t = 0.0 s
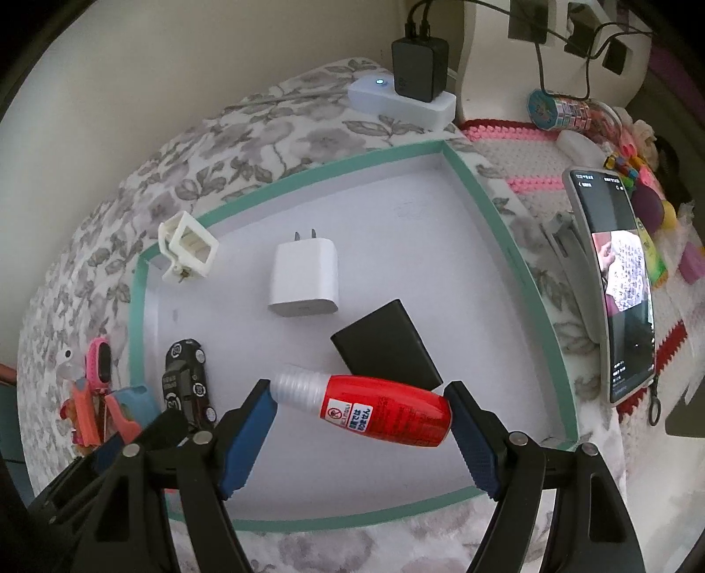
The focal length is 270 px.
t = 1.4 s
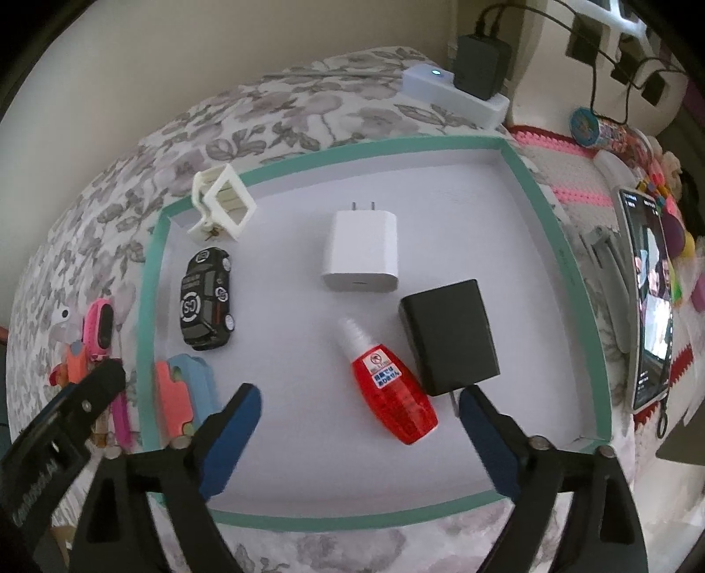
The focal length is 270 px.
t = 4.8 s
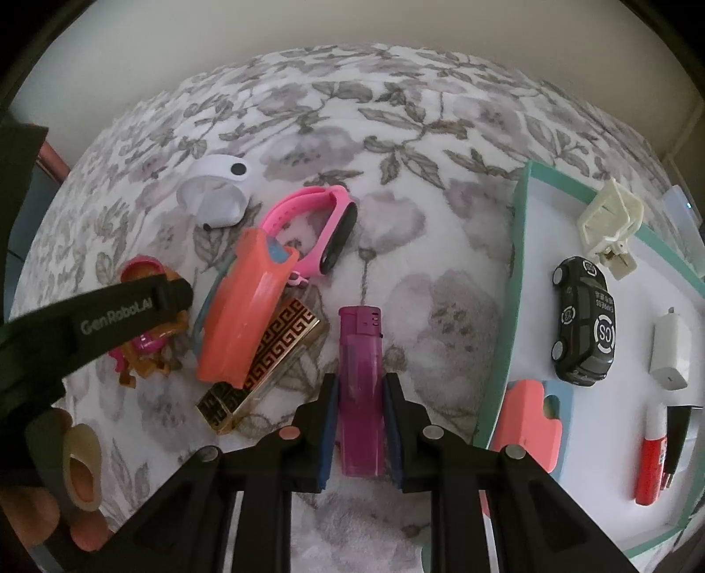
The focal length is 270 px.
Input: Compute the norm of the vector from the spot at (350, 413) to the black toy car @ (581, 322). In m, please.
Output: ~0.119 meters
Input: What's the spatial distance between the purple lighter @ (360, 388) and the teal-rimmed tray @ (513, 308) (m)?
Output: ~0.077 meters
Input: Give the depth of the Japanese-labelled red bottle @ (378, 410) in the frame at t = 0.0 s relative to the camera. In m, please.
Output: ~0.097 meters
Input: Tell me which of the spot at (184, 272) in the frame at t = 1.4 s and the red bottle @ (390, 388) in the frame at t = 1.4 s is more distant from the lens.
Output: the spot at (184, 272) in the frame at t = 1.4 s
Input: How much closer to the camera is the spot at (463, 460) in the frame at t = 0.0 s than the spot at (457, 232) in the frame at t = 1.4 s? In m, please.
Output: 0.035 meters
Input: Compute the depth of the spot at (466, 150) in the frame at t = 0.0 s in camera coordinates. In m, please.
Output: ~0.212 meters
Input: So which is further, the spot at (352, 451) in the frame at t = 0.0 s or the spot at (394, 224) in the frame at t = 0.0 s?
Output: the spot at (394, 224) in the frame at t = 0.0 s
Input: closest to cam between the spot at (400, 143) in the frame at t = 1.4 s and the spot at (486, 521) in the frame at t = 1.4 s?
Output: the spot at (486, 521) in the frame at t = 1.4 s
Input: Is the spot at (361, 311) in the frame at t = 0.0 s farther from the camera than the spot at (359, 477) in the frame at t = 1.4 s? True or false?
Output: true
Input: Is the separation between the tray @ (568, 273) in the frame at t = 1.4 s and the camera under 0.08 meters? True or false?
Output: false
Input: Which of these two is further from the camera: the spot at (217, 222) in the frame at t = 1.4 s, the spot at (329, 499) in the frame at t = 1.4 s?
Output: the spot at (217, 222) in the frame at t = 1.4 s
